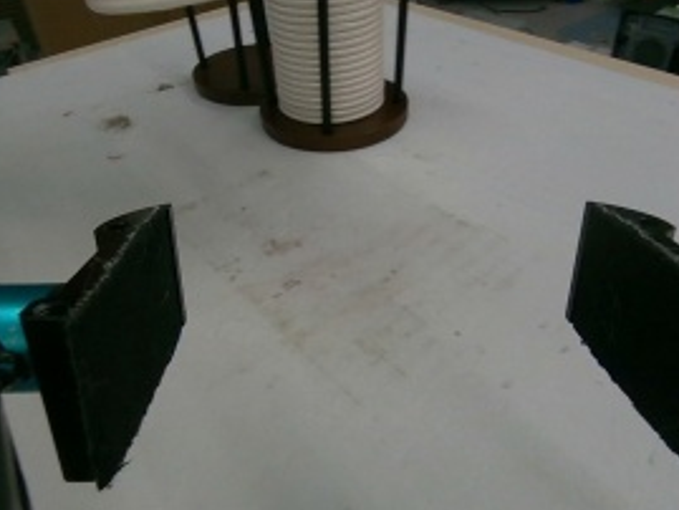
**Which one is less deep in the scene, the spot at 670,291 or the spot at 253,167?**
The nearer one is the spot at 670,291.

